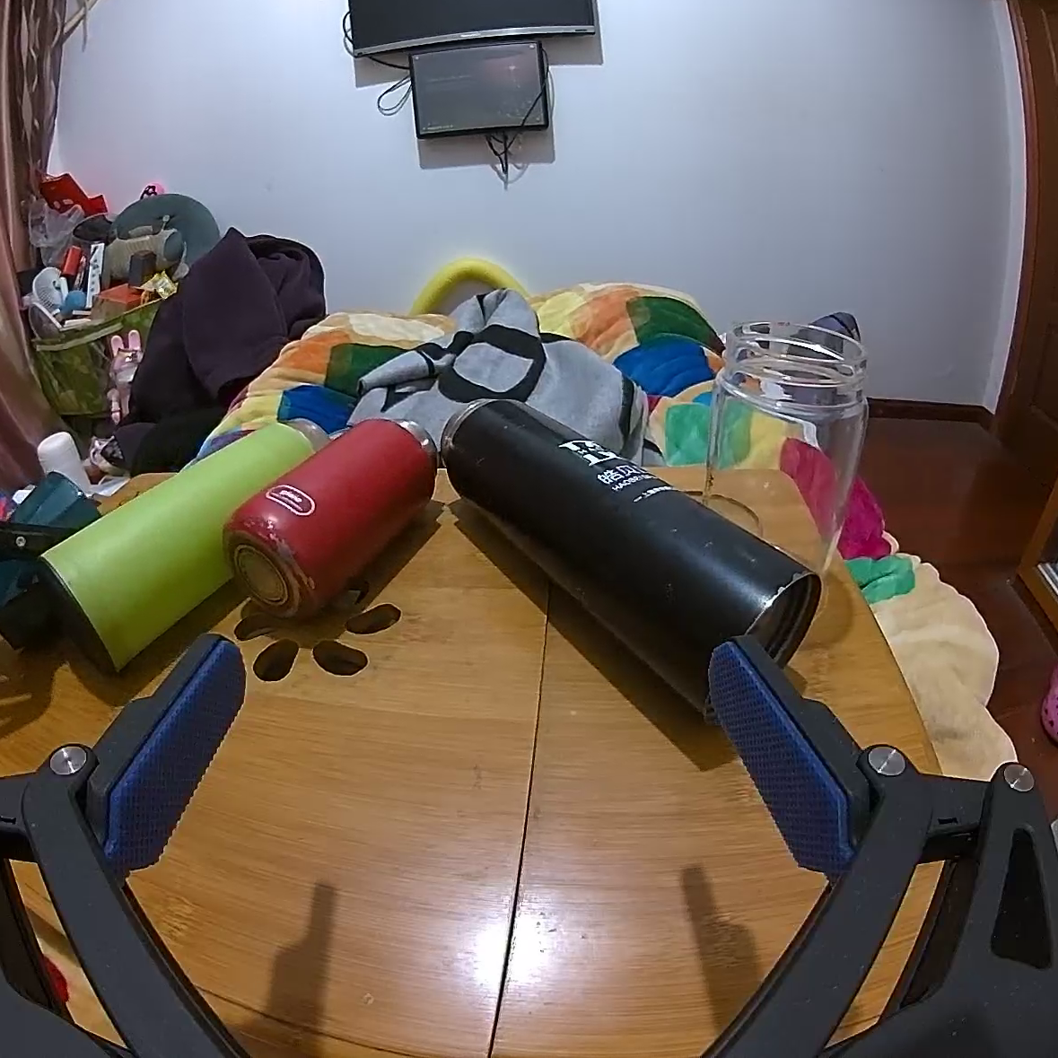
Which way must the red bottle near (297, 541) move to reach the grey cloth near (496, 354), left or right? right
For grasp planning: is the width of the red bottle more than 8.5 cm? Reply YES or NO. NO
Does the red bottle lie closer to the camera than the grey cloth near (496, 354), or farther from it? closer
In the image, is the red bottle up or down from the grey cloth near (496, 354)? down
